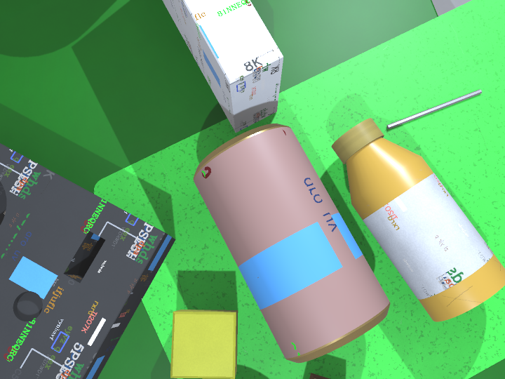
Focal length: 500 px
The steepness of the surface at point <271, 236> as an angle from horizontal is 18 deg.
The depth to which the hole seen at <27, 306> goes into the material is 5 mm.
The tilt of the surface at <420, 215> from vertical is 81 deg.
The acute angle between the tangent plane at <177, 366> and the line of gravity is 90 deg.
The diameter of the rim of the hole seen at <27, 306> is 16 mm.
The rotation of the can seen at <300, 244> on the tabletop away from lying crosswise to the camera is 62 deg.
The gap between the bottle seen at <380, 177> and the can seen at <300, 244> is 13 mm.
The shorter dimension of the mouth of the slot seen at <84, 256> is 11 mm.
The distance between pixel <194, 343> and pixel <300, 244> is 83 mm.
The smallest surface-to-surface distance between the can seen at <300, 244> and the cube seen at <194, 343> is 13 mm.
